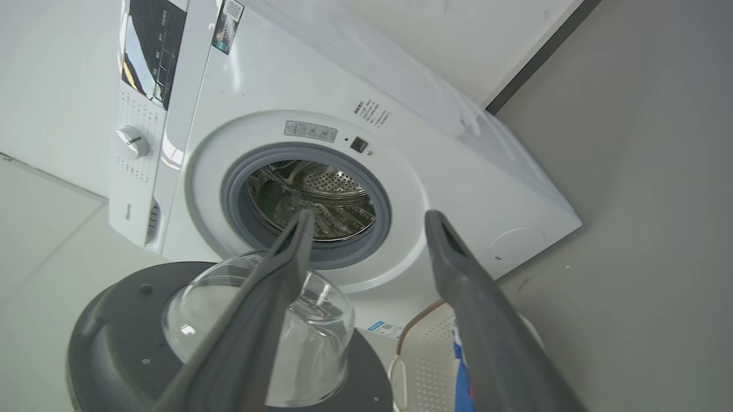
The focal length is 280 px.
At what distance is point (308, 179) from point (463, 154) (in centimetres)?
64.5

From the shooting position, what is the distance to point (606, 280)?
490 mm

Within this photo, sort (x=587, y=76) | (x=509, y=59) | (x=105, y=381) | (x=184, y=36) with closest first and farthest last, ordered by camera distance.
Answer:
(x=105, y=381), (x=184, y=36), (x=587, y=76), (x=509, y=59)

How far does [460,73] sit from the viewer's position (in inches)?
36.47

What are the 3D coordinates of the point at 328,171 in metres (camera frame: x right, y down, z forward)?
(-0.117, -0.109, 0.969)

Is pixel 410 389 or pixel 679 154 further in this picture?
pixel 410 389

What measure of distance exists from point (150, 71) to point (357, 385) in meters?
0.556

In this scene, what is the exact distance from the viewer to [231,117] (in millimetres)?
427

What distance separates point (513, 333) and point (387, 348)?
100.1 cm

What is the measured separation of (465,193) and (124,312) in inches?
20.84

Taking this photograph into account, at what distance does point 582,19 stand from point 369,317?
106.8 cm

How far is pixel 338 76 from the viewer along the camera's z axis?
38.1 centimetres

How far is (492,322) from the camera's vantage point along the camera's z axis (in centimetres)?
6.7

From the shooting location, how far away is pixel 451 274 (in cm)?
8.2

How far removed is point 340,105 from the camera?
40.4 cm

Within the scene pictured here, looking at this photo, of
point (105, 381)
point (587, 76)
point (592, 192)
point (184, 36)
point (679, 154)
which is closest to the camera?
point (105, 381)

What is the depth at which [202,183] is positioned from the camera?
0.527m

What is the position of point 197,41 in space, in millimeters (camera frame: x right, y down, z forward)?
(-215, -211, 363)

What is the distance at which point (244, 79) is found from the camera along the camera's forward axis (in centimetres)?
39.0

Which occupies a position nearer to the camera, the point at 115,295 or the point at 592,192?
the point at 115,295

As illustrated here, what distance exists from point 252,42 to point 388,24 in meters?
0.634

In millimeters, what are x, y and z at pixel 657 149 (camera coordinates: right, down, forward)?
(548, -101, 503)

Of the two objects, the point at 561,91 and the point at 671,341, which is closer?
the point at 671,341
